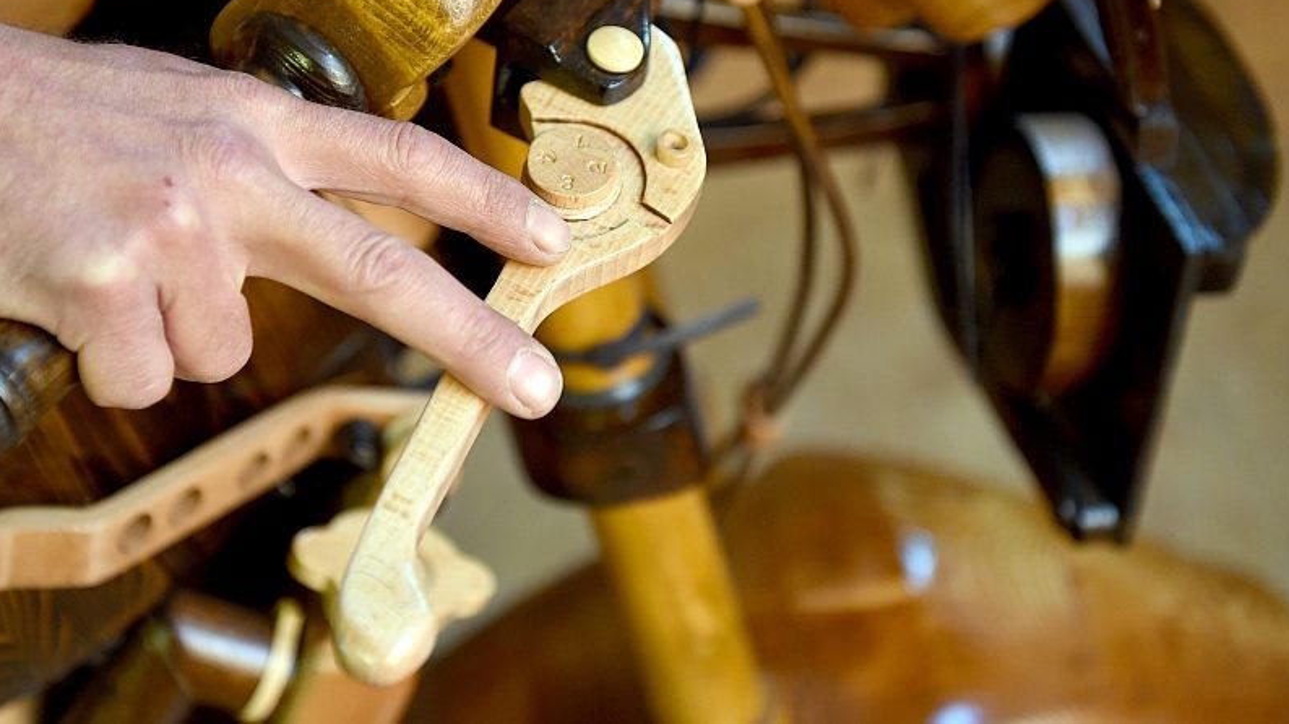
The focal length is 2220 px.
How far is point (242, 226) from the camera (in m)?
0.503
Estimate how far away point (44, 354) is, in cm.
49.0
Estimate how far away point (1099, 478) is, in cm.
76.0
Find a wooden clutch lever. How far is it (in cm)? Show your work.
Pixel: (611, 239)
Opposite edges: (346, 667), (676, 49)
Apparent span = sqrt((676 - 346)**2 + (667 - 49)**2) = 701 px
Physical span ~ 16.4 cm
Depth = focal length * physical span / apparent span = 2220 * 16.4 / 701 = 51.9 cm
